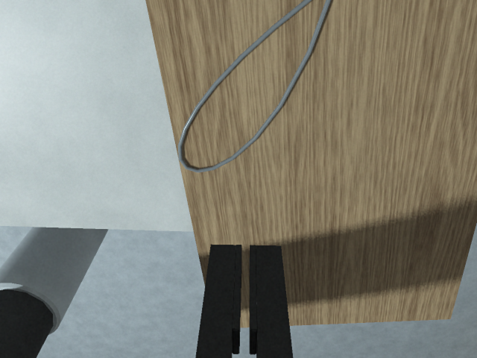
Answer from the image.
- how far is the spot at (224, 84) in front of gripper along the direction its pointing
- About 19.8 cm
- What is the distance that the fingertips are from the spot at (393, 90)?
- About 22.8 cm
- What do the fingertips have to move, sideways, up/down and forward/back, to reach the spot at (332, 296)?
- Right: 9.5 cm, down: 23.6 cm, forward: 19.9 cm
